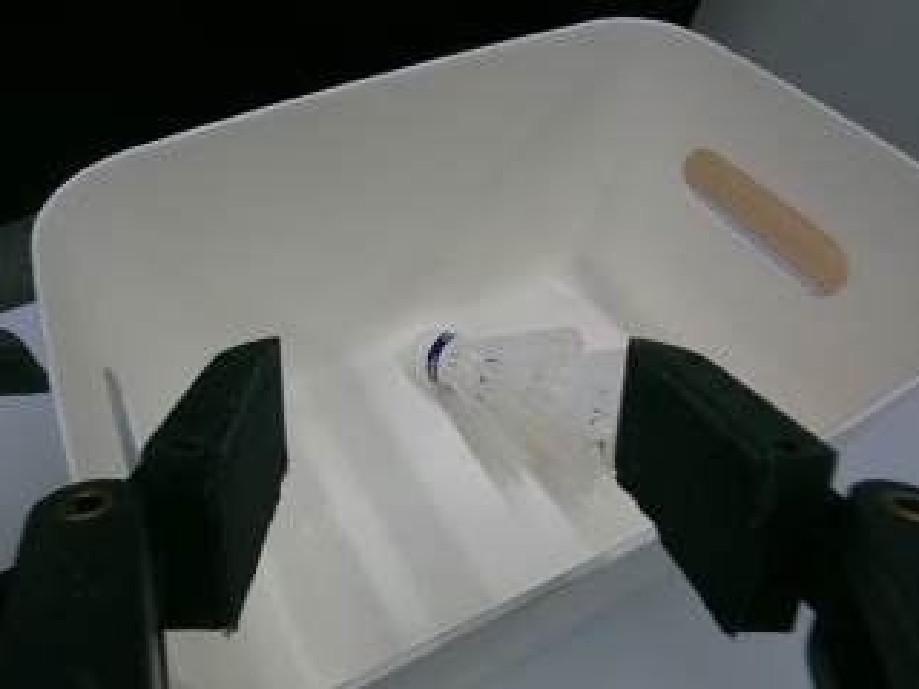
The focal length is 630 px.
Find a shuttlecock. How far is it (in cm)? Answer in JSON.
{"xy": [535, 388], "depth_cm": 27.1}
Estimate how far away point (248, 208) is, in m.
0.243
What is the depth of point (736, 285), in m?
0.275
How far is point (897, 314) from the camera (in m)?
0.213
